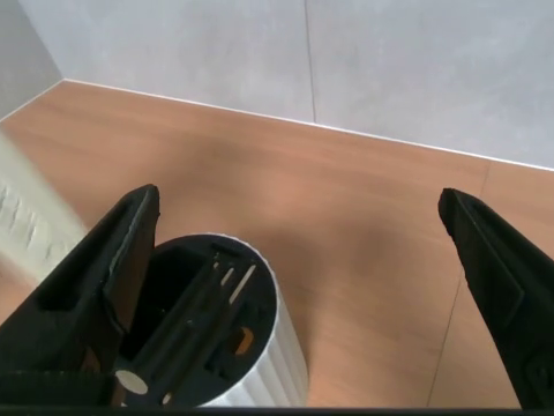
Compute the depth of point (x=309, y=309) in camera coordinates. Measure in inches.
That's 19.7 inches.
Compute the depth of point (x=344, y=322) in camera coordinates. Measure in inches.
That's 19.0 inches.
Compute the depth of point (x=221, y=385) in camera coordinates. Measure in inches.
That's 9.7 inches.
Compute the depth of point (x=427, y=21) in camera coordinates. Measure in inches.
That's 20.4 inches.
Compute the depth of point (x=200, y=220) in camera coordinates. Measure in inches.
That's 25.6 inches.
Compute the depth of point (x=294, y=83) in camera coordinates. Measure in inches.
That's 27.7 inches.
